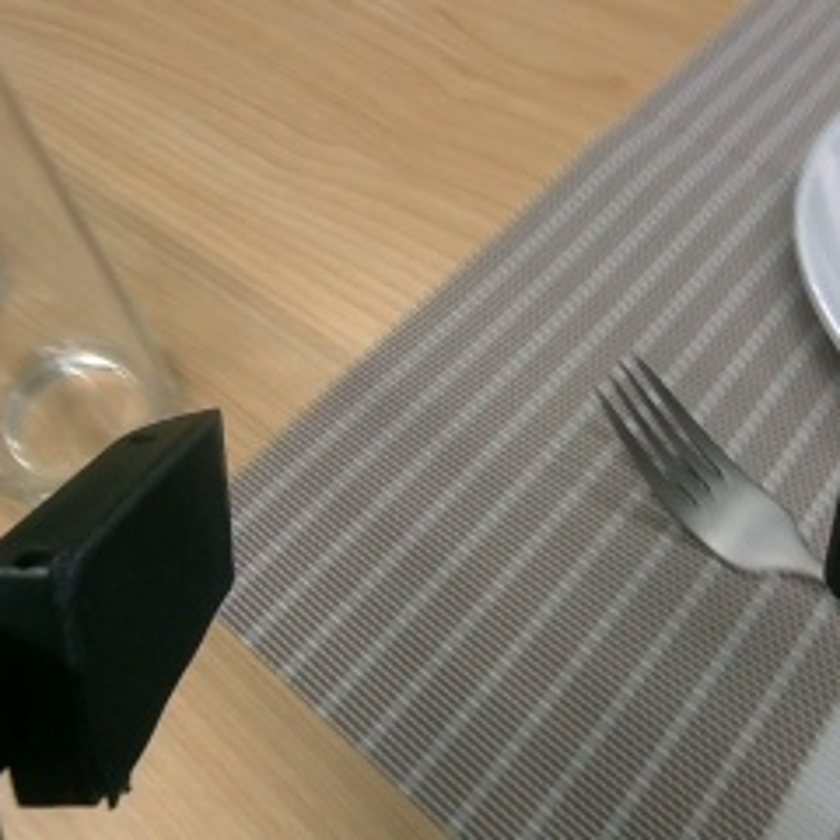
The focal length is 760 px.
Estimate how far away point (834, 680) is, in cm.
17.1
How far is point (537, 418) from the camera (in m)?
0.214
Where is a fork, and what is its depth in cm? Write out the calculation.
Pixel: (719, 505)
Edges: (611, 389), (784, 572)
Size in pixels = sqrt((784 - 611)^2 + (572 - 389)^2) = 252 px
True size: about 6.6 cm
Distance from the camera = focal length * true size / size in pixels = 760 * 6.6 / 252 = 19.9 cm
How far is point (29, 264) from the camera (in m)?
0.149
